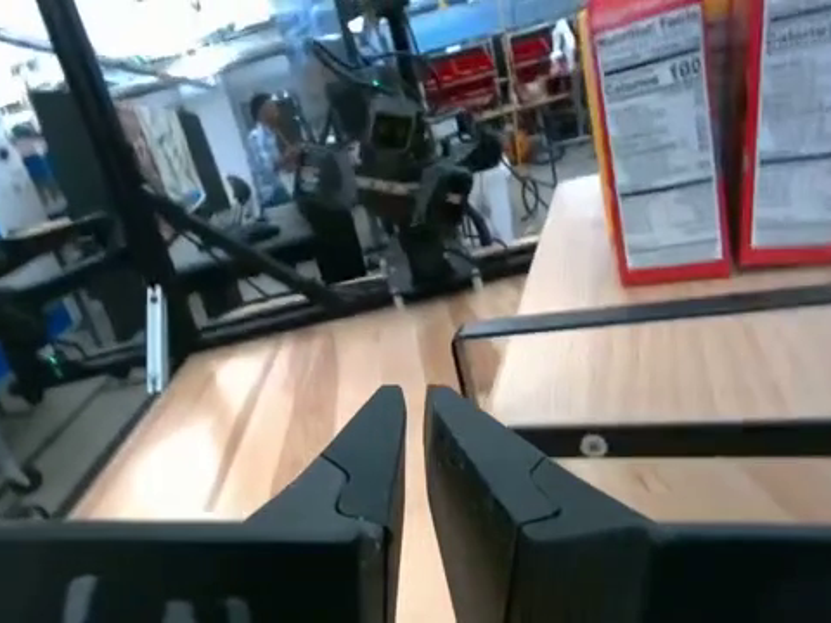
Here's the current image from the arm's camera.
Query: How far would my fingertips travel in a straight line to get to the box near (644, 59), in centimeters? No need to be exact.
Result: Around 19 cm, I'd say.
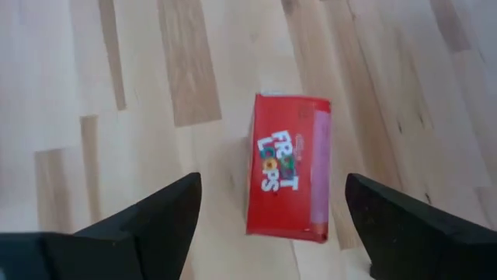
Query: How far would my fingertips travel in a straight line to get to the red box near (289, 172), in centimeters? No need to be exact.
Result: Around 1 cm, I'd say.
